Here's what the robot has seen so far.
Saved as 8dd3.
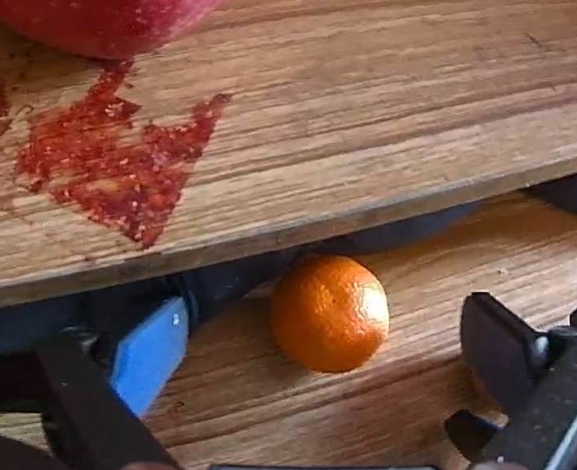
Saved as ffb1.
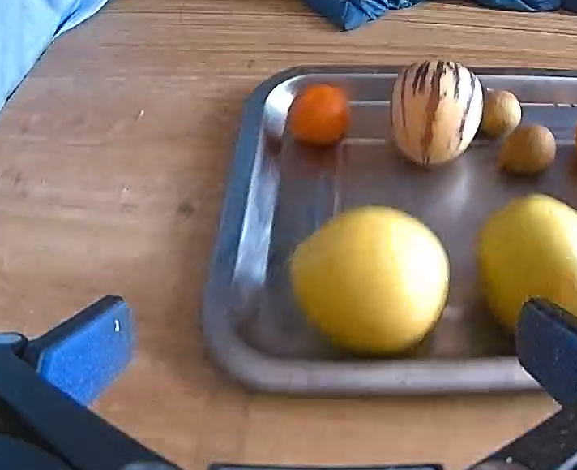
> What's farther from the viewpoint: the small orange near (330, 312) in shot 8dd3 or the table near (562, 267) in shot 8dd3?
the table
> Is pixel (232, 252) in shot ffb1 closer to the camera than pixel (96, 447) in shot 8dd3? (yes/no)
no
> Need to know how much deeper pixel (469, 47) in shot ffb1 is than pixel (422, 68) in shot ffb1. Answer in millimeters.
about 97 mm
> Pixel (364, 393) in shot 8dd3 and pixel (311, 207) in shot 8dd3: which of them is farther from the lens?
pixel (364, 393) in shot 8dd3
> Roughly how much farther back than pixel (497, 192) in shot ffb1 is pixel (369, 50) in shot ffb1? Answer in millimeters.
about 87 mm
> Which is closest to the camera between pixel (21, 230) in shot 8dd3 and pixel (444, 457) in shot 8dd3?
pixel (21, 230) in shot 8dd3
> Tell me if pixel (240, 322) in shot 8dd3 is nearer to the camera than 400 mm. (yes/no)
yes
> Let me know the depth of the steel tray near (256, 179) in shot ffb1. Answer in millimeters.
about 309 mm
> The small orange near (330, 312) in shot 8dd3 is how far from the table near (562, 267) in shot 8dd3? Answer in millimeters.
about 95 mm
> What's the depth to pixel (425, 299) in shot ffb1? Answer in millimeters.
about 225 mm
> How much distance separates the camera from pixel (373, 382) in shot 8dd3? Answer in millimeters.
about 177 mm
